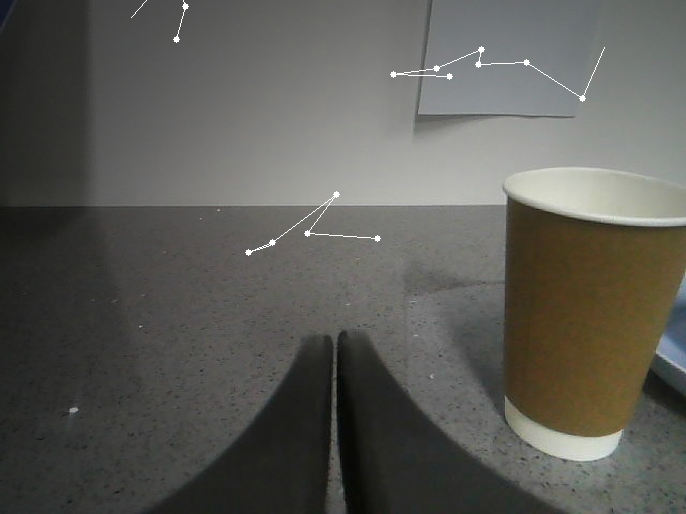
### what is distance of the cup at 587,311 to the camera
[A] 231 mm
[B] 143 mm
A

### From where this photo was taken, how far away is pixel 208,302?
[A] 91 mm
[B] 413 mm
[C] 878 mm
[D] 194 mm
B

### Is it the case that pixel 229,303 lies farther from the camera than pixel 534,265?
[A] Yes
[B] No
A

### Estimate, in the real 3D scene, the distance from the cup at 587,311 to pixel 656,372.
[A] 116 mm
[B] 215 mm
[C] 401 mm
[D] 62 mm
A

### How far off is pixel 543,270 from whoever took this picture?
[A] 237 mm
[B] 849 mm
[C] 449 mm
A

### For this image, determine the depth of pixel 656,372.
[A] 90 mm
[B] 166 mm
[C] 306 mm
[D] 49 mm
C

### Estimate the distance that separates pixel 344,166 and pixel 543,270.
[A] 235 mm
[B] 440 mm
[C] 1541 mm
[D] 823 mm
B

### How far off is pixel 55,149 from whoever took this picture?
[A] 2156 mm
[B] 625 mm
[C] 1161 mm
B

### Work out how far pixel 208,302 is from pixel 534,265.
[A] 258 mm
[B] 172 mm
A

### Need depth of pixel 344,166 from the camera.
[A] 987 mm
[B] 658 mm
B

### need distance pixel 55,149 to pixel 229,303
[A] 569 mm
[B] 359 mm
B

